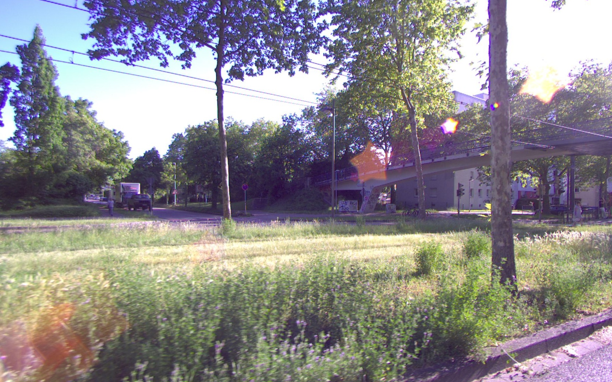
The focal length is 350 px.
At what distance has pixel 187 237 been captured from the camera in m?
11.2

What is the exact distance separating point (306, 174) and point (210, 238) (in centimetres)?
4318

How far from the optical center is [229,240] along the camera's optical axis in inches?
427

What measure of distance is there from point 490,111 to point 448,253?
3.41m

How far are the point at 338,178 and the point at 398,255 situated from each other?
3578cm

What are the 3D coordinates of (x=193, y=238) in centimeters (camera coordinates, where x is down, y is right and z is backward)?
(145, -358, -1104)

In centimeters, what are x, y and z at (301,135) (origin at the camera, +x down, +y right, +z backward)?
(-822, -68, -5356)

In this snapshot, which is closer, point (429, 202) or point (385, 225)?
point (385, 225)

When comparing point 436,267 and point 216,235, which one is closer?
point 436,267

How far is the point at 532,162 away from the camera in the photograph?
37779 mm

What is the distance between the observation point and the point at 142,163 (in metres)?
68.1

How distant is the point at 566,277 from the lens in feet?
14.6

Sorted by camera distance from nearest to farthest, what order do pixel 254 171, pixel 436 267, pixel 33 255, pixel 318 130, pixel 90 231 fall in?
pixel 436 267
pixel 33 255
pixel 90 231
pixel 254 171
pixel 318 130

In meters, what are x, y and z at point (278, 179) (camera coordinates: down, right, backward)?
(-1.45, -3.72, -46.91)

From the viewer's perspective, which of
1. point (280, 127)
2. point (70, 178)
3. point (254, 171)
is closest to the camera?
point (70, 178)

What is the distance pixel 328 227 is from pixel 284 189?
33597mm

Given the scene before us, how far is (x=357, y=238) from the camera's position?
10.7 metres

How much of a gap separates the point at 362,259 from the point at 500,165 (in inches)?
120

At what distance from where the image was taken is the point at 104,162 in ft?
127

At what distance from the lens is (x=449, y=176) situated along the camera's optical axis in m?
55.3

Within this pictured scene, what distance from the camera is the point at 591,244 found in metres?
9.97

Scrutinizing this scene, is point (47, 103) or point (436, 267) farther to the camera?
point (47, 103)

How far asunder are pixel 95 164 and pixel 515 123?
46331mm
